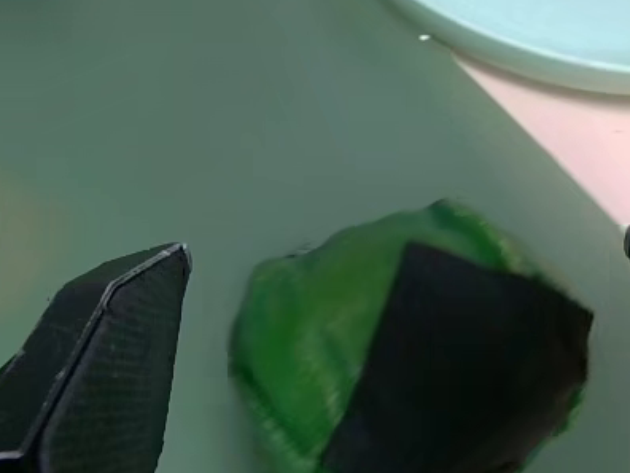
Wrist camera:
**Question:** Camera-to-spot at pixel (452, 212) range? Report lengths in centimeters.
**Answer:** 11.0

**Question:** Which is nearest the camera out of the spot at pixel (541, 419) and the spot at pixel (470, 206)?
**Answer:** spot at pixel (541, 419)

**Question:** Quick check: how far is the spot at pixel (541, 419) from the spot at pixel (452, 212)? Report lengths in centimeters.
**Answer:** 3.8

